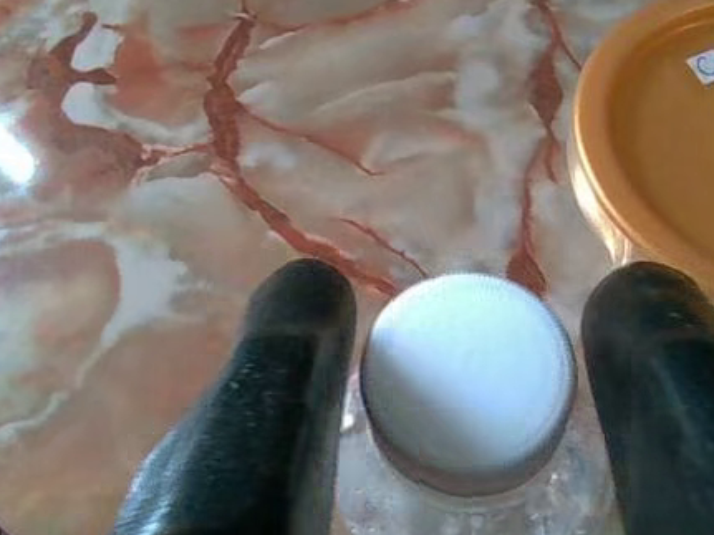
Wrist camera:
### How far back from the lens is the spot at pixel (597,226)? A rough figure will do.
approximately 20 centimetres

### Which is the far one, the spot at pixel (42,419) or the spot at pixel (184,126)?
the spot at pixel (184,126)

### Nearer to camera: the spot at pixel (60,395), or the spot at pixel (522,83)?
the spot at pixel (60,395)

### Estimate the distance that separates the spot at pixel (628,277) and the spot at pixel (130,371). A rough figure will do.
approximately 20 centimetres

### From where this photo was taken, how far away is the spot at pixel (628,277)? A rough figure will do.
approximately 10 centimetres

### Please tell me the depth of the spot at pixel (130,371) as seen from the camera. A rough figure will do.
approximately 25 centimetres

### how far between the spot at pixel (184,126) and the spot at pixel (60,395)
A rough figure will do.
approximately 12 centimetres

